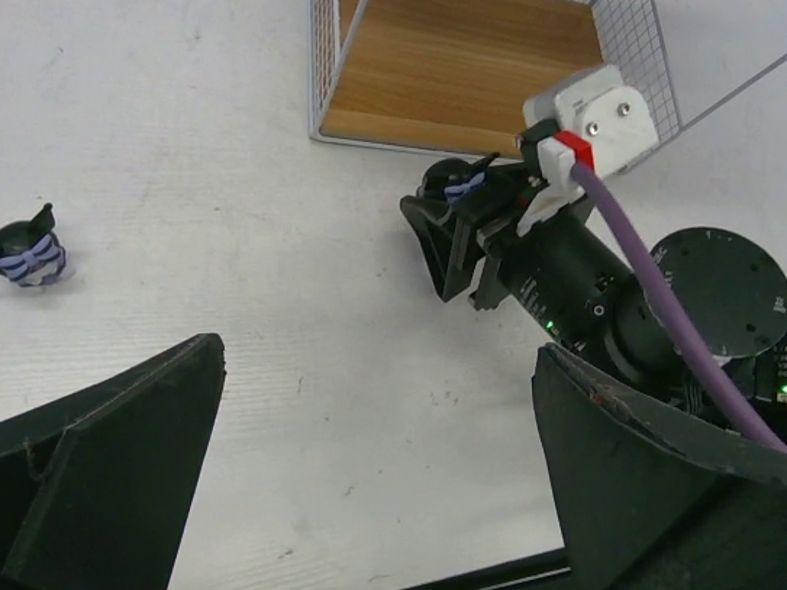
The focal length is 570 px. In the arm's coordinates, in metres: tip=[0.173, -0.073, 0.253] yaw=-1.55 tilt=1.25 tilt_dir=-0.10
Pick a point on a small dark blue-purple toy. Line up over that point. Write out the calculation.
Small dark blue-purple toy: at (23, 251)
Where the gripper would land: (265, 432)
Offset right in the picture ~ -0.144 m
Offset up in the picture ~ 0.086 m
Picture right, in the arm's axes = (cos(yaw), sin(yaw)) = (cos(-1.55), sin(-1.55)) = (0.021, -1.000)
Picture up, in the arm's axes = (-sin(yaw), cos(yaw)) = (1.000, 0.021)
Move = offset right * picture right + offset up * picture up = -0.144 * (0.021, -1.000) + 0.086 * (1.000, 0.021) = (0.083, 0.146) m
New position = tip + move = (0.173, -0.073) + (0.083, 0.146) = (0.256, 0.073) m
Length of the move = sqrt(0.083**2 + 0.146**2) = 0.168 m
Lined up before moving (within 0.02 m)? 0.168 >= 0.02, so no
